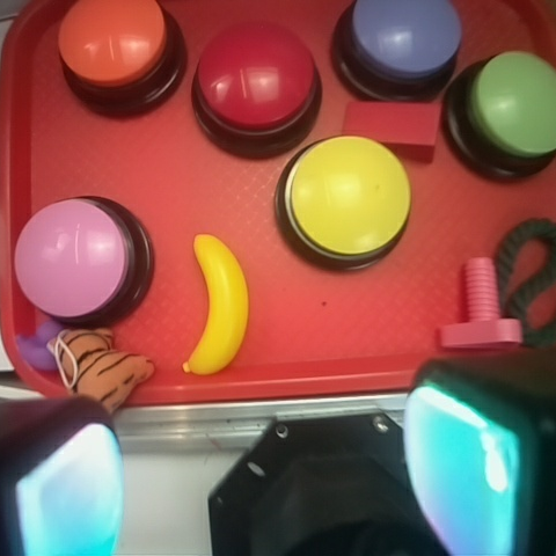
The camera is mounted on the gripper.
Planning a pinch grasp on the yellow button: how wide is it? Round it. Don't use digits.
Seven centimetres.
